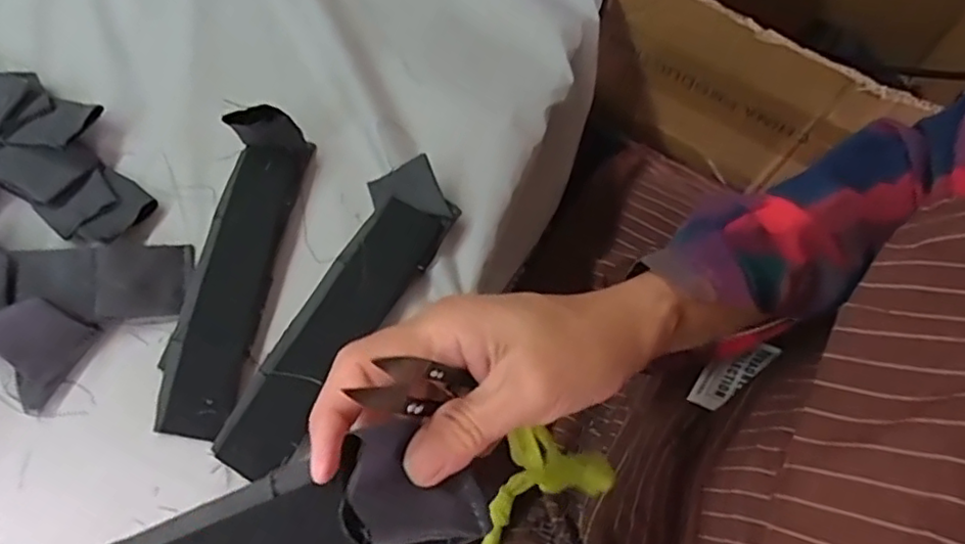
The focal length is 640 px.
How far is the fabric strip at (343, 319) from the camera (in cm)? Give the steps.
Endpoints: (432, 170), (246, 479)
Actual size ~ 21.6 cm
Size in pixels = sqrt((432 - 246)**2 + (479 - 170)**2) = 361 px
Depth = focal length * actual size / size in pixels = 640 * 21.6 / 361 = 38.3 cm
